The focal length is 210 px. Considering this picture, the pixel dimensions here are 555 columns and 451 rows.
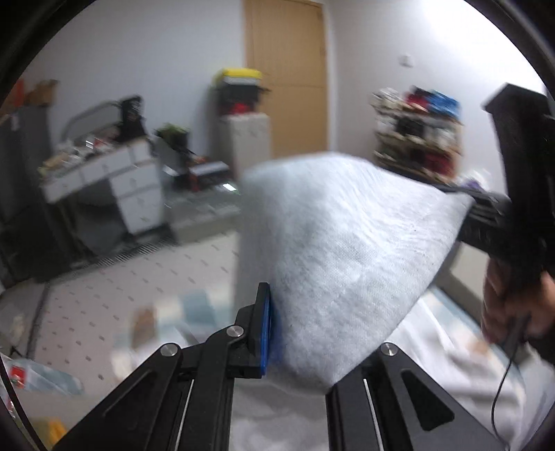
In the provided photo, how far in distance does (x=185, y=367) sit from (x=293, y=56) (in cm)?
252.0

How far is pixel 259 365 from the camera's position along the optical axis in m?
0.064

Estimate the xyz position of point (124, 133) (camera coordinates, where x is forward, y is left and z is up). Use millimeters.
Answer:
(1033, 1081, 719)

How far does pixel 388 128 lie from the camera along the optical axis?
1.138 metres

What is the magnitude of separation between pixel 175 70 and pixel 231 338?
208.3 centimetres

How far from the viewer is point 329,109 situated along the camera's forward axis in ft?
6.492

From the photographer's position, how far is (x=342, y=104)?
5.935ft

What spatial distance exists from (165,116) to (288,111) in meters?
1.209

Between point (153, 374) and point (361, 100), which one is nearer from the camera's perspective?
point (153, 374)

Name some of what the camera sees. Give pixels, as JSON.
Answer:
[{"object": "white textured cloth", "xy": [340, 250]}, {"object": "pale bed", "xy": [461, 375]}]

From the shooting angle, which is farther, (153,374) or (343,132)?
(343,132)

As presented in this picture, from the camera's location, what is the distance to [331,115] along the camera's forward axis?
2008mm

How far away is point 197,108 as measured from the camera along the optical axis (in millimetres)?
1506

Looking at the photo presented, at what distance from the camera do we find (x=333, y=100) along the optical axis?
74.50 inches

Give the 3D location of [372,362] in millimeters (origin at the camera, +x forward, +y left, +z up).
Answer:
(63, -35, -47)

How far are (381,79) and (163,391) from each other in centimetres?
203.9

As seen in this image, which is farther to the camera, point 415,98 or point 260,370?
point 415,98

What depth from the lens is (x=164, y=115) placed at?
54.86 inches
